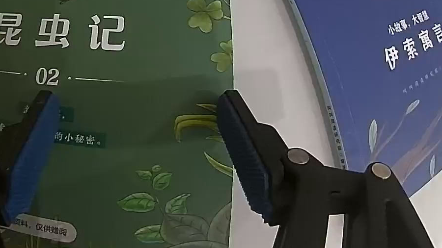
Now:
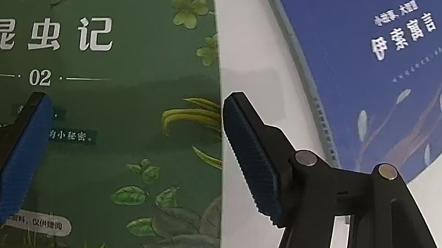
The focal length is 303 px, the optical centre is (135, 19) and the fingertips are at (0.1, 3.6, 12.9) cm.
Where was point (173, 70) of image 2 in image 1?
[186, 74]
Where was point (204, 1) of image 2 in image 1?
[219, 5]
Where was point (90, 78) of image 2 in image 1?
[101, 79]
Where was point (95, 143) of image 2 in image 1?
[104, 146]
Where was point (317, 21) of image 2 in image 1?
[332, 28]
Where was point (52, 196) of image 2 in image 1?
[57, 200]
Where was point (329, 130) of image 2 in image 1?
[340, 139]
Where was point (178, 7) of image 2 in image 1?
[194, 9]
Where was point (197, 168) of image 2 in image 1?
[209, 175]
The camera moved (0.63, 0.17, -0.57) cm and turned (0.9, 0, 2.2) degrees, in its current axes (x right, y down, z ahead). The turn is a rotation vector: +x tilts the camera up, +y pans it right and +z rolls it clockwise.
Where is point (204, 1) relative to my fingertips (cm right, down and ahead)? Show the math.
Same point in image 1: (219, 5)
Lens distortion: too large to triangulate
Depth by eye: about 14.2 cm
Right of the camera = (x - centre x) * depth / focal length = (204 - 135) * 14.2 / 303 = 3.2 cm
Down from the camera = (y - centre y) * depth / focal length = (1 - 19) * 14.2 / 303 = -0.8 cm
From the fingertips = (right, down, depth) - fingertips = (3.2, -0.8, 14.2) - (0.1, 3.6, 12.9) = (3.1, -4.4, 1.3) cm
Between the fingers? no
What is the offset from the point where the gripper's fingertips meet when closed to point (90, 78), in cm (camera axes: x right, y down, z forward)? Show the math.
Same point in image 1: (101, 79)
Lens distortion: too large to triangulate
Depth by eye: about 13.2 cm
Right of the camera = (x - centre x) * depth / focal length = (90 - 135) * 13.2 / 303 = -2.0 cm
Down from the camera = (y - centre y) * depth / focal length = (78 - 19) * 13.2 / 303 = 2.6 cm
From the fingertips = (right, down, depth) - fingertips = (-2.0, 2.6, 13.2) - (0.1, 3.6, 12.9) = (-2.1, -1.0, 0.3) cm
Between the fingers? maybe
